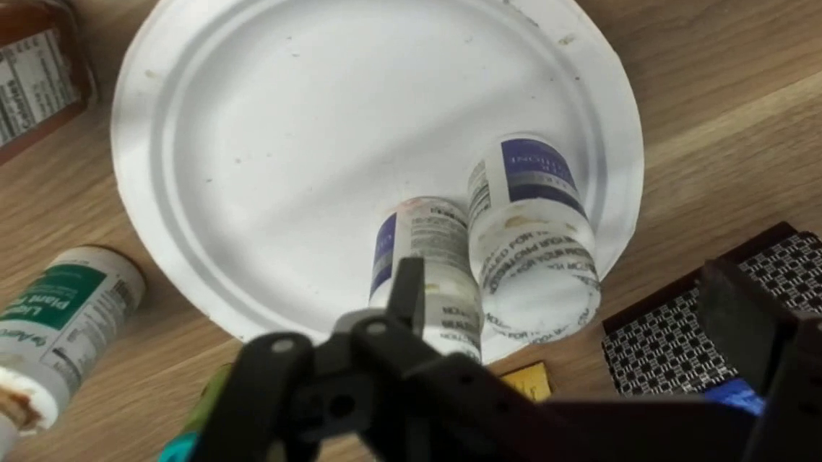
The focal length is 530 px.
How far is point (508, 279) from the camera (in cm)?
16.9
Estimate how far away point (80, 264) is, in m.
0.24
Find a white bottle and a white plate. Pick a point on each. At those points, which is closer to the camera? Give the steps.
White bottle: pixel (531, 233), depth ≈ 17.5 cm
White plate: pixel (338, 62), depth ≈ 21.1 cm
Depths: 17.5 < 21.1
Closer to the camera: white bottle
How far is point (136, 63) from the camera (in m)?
0.19
